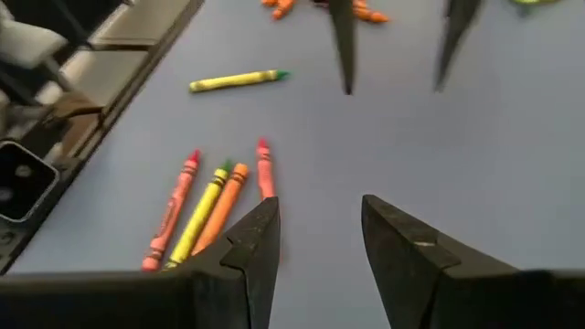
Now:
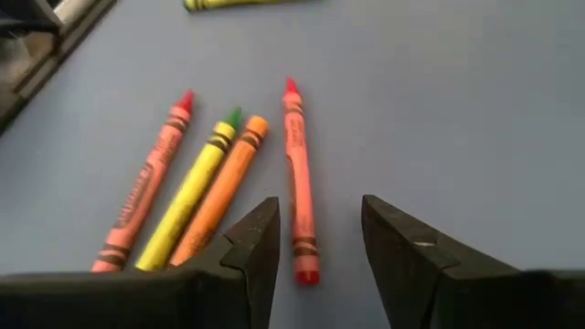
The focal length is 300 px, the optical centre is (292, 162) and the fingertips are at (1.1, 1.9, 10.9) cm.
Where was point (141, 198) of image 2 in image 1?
[169, 219]
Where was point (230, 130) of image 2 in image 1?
[224, 173]
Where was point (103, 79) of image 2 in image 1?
[136, 144]
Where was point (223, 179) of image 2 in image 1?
[221, 204]
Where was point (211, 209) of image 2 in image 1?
[215, 224]
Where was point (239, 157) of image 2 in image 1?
[230, 190]
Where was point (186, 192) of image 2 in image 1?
[198, 213]
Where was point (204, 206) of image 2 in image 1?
[210, 222]
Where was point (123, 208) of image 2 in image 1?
[159, 226]
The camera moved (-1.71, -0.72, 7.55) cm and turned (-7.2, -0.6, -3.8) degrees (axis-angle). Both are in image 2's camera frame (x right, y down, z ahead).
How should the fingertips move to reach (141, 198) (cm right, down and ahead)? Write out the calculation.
In image 1: (169, 219)
Lens distortion: small
With the camera's turn undone = (169, 219) rotated by (7.2, 0.6, 3.8) degrees = (172, 173)
Parallax in x = 172 − 141 = 31 px
Pixels from centre = 172 − 292 = -120 px
Depth = (focal length × move right − pixels from centre × move ahead) ÷ parallax = (300 × (-1.71) − (-120) × 7.55) ÷ 31 = (-513 − (-906)) ÷ 31 = 393 ÷ 31 = 12.7 cm
Right of the camera = (x − centre x) × depth ÷ focal length = (141 − 292) × 12.7 ÷ 300 = -6.4 cm
Down from the camera = (y − centre y) × depth ÷ focal length = (198 − 162) × 12.7 ÷ 300 = 1.5 cm
From the fingertips = (right, down, depth) − fingertips = (-6.4, 1.5, 12.7) − (1.1, 1.9, 10.9) = (-7.5, -0.4, 1.8) cm
Is that point where the fingertips would close? no
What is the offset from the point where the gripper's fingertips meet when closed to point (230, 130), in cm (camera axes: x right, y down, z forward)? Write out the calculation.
In image 1: (224, 173)
Lens distortion: small
With the camera's turn undone = (224, 173) rotated by (7.2, 0.6, 3.8) degrees = (228, 131)
Parallax in x = 228 − 230 = -2 px, too small to triangulate
Depth ≈ 13.1 cm
Right of the camera = (x − centre x) × depth ÷ focal length = (230 − 292) × 13.1 ÷ 300 = -2.7 cm
Down from the camera = (y − centre y) × depth ÷ focal length = (130 − 162) × 13.1 ÷ 300 = -1.4 cm
From the fingertips = (right, down, depth) − fingertips = (-2.7, -1.4, 13.1) − (1.1, 1.9, 10.9) = (-3.8, -3.3, 2.2) cm
Is that point where the fingertips would close? no
